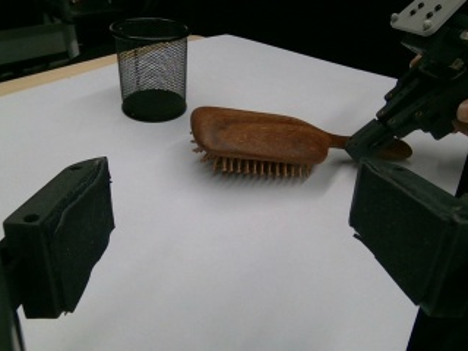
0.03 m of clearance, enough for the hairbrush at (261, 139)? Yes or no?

No.

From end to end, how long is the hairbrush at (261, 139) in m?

0.128 m.

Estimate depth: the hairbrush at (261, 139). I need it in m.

0.296 m.

